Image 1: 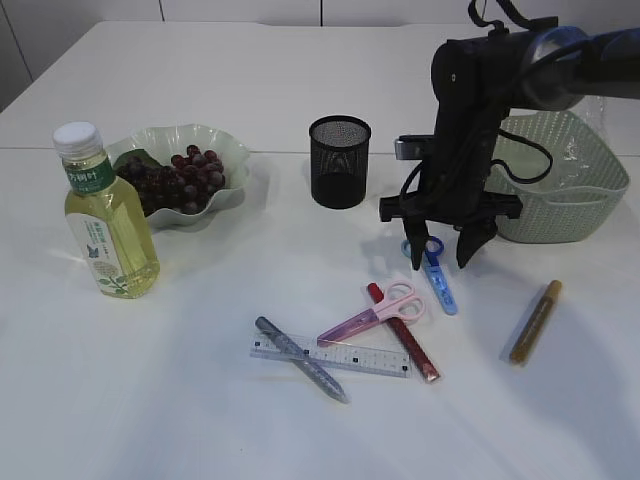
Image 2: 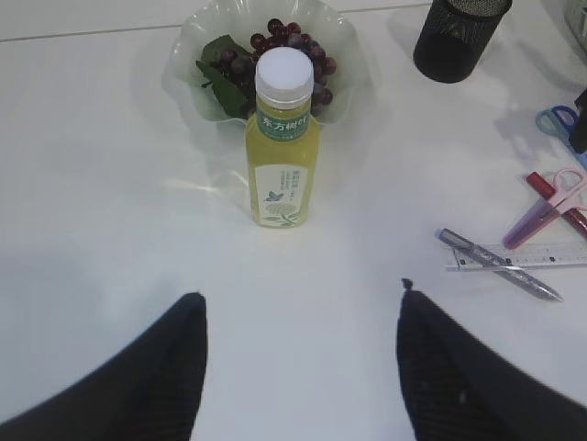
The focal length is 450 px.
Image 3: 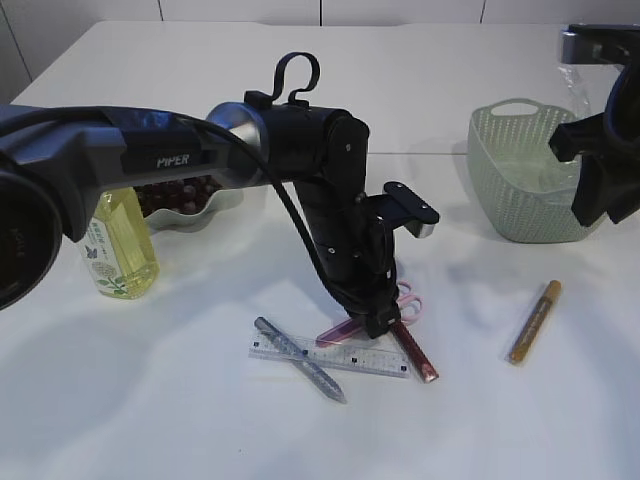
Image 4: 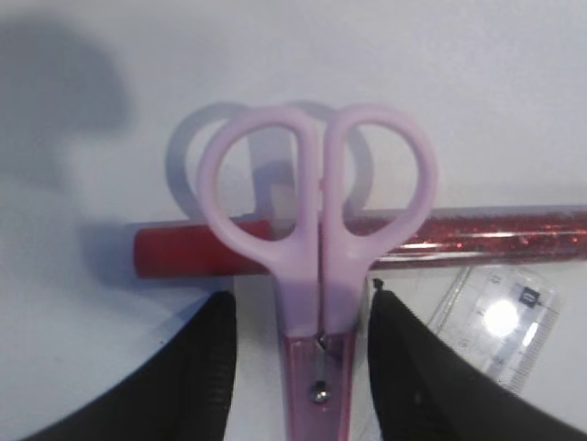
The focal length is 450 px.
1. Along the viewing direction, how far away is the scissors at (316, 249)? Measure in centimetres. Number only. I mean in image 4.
10.2
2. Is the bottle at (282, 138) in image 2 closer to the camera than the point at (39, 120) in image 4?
no
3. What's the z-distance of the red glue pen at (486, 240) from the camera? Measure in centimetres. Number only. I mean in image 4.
11.7
